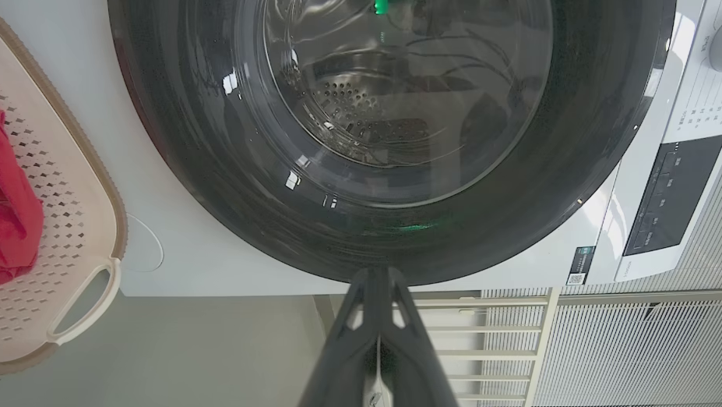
distance camera the point at <583, 345>
Reply in plain English.
Answer:
The point at <583, 345> lies at roughly 5.8 ft from the camera.
Does the point at <66, 248> appear closer to the camera than the point at <477, 329> in this picture? (yes/no)
Answer:
yes
How far off is the point at <599, 274> from whoever took this picture? Reply in plain English.
Answer:
The distance between the lens and the point at <599, 274> is 1.6 ft.
Of the two, the point at <215, 370> and the point at <661, 381>, which is closest to the camera? Reply in plain English.
Answer:
Of the two, the point at <215, 370> and the point at <661, 381>, the one nearest the camera is the point at <215, 370>.
i need the depth for the point at <621, 308>
Reply in plain English.
Answer:
The z-distance from the camera to the point at <621, 308> is 5.4 ft.
What is the direct line distance between the point at <215, 370> and the point at <583, 345>? Reply in plain English.
Answer:
Measured point to point, the point at <215, 370> and the point at <583, 345> are 5.6 ft apart.
